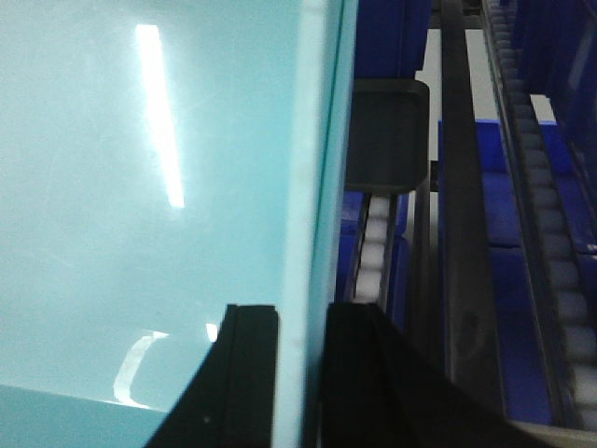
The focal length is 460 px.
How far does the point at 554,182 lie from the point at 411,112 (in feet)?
0.617

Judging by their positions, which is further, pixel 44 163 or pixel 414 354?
pixel 44 163

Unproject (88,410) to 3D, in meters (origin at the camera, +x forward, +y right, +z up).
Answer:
(0.209, -0.094, -0.090)

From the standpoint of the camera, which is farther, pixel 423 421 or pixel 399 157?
pixel 399 157

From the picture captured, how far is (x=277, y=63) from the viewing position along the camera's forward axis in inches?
8.39

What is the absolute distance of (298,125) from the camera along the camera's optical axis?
0.106m

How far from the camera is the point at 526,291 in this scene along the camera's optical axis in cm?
43.6

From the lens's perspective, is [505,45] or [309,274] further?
[505,45]

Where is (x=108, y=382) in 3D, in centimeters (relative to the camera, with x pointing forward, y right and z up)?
(20.9, -8.5, -7.8)

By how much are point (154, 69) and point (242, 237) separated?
0.282 ft

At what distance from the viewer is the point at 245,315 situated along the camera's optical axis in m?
0.100

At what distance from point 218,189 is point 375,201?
34.6 cm

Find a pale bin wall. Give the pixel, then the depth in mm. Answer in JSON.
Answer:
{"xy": [317, 187], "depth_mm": 107}

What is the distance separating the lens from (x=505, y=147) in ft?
1.962

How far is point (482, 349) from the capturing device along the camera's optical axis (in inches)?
13.82

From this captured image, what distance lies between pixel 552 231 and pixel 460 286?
0.141 m

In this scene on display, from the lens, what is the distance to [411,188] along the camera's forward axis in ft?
1.728

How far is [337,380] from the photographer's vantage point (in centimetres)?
8.4
